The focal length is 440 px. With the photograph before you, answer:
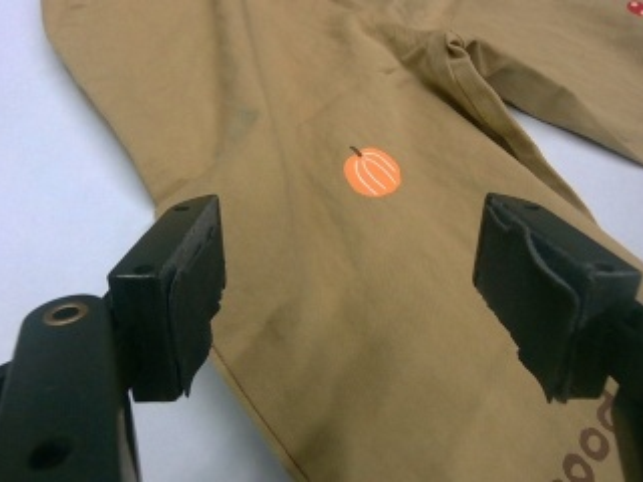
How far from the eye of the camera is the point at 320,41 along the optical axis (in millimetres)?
242

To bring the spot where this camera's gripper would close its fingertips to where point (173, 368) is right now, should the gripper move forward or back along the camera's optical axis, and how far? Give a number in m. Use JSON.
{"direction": "back", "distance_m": 0.039}

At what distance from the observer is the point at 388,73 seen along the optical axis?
0.748 ft

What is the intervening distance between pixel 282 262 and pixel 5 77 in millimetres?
164

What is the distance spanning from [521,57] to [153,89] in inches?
7.83

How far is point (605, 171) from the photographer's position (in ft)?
0.690

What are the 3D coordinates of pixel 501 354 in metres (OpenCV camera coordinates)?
(0.062, 0.039, 0.151)

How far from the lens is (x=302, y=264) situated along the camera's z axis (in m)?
0.162

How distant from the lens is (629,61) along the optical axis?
10.45 inches

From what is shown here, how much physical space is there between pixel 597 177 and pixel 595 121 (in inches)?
1.55

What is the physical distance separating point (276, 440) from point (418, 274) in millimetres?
77

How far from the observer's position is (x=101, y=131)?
190mm

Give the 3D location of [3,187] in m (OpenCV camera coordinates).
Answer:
(-0.124, -0.021, 0.168)

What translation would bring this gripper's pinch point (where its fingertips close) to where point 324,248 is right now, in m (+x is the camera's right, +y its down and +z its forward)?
(-0.008, 0.001, 0.056)

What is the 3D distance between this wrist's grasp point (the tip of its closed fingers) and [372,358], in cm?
5.1

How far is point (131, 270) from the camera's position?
0.070 metres

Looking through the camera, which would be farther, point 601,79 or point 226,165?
point 601,79

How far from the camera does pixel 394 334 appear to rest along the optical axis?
15.1 centimetres

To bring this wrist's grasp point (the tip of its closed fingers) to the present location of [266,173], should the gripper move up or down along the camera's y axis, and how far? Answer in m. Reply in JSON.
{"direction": "up", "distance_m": 0.030}

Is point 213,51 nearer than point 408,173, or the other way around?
point 408,173

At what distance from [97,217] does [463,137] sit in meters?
0.164

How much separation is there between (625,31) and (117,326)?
13.45 inches

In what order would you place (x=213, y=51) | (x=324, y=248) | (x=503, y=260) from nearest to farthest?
(x=503, y=260) → (x=324, y=248) → (x=213, y=51)

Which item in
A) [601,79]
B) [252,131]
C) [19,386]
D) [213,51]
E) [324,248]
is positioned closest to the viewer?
[19,386]

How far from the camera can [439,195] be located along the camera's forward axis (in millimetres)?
189

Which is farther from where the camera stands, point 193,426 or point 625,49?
point 625,49

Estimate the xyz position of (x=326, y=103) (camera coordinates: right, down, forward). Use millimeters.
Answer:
(2, -67, 213)
